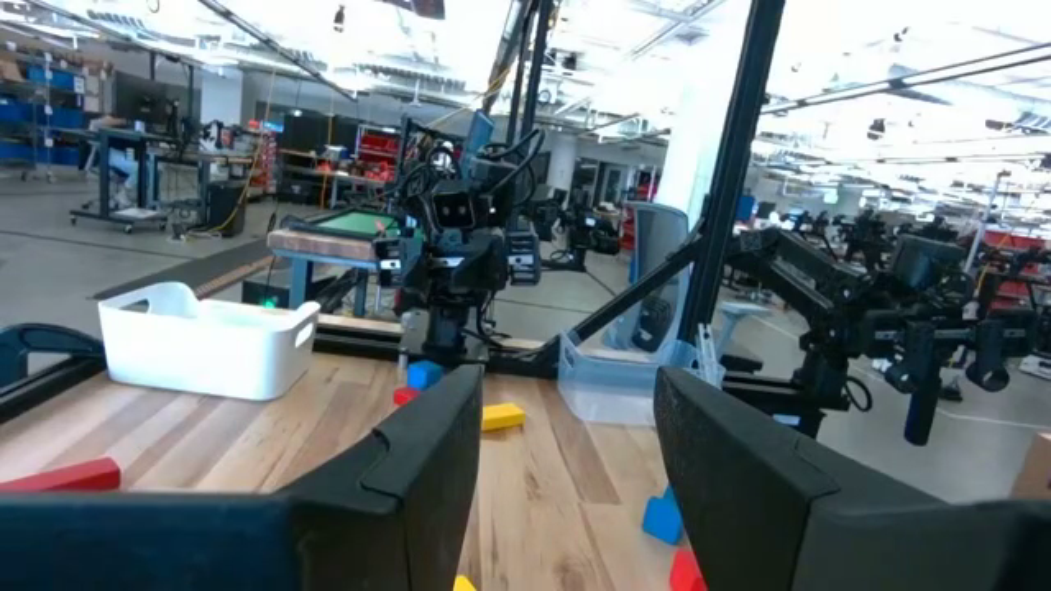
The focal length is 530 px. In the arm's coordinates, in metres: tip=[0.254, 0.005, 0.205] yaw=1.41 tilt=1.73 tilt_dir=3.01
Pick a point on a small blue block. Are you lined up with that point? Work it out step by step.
Small blue block: at (662, 519)
Spot straight below the gripper: below the image
Offset right in the image ~ 0.130 m
Offset up in the image ~ 0.293 m
Image right, in the arm's axes = (cos(yaw), sin(yaw)) = (cos(1.41), sin(1.41)) = (0.160, 0.987)
Image up, in the arm's axes = (-sin(yaw), cos(yaw)) = (-0.987, 0.160)
Move = offset right * image right + offset up * image up = 0.130 * (0.160, 0.987) + 0.293 * (-0.987, 0.160) = (-0.268, 0.175) m
New position = tip + move = (0.254, 0.005) + (-0.268, 0.175) = (-0.014, 0.180) m
Length of the move = sqrt((-0.268)**2 + 0.175**2) = 0.320 m
Lined up (within 0.02 m)? 0.320 >= 0.02, so no
